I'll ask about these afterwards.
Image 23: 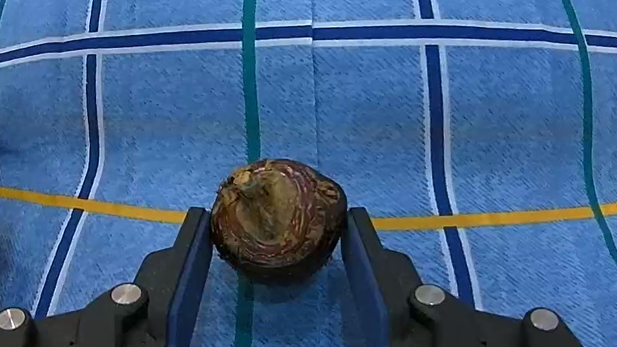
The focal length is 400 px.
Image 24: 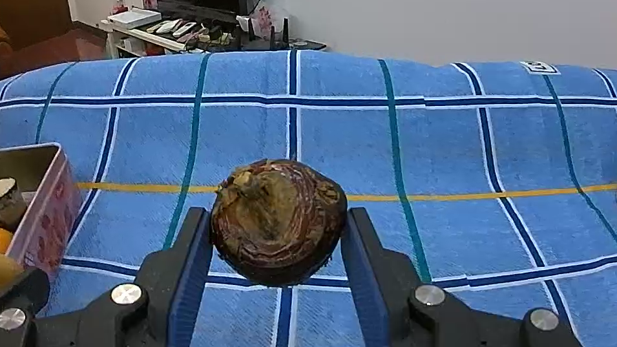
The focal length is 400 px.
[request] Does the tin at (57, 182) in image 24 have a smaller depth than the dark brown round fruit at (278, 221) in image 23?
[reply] Nope.
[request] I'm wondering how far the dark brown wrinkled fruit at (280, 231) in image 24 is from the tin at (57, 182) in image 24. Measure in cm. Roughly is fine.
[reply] Around 21 centimeters.
